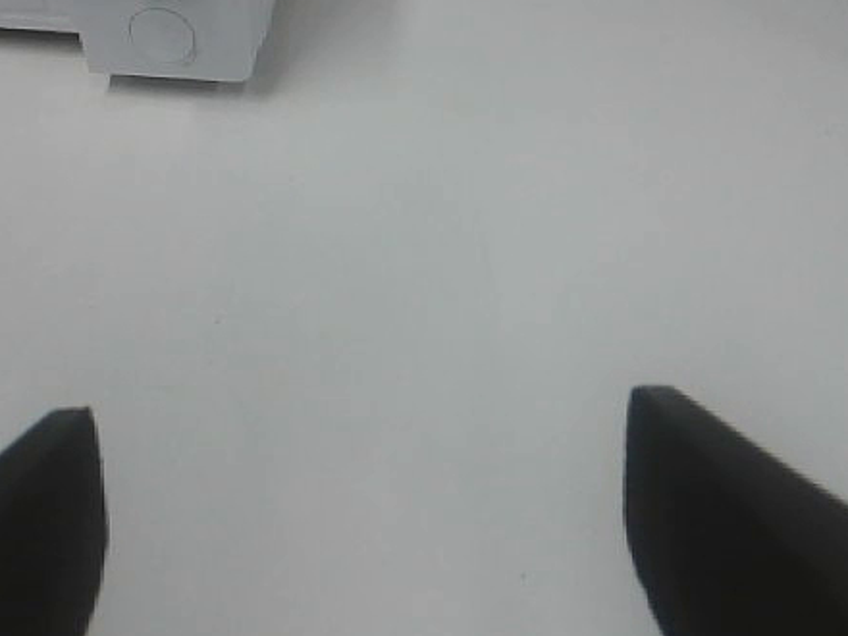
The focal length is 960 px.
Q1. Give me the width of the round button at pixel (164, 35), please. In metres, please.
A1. 0.03m

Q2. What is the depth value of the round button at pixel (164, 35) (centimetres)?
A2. 51cm

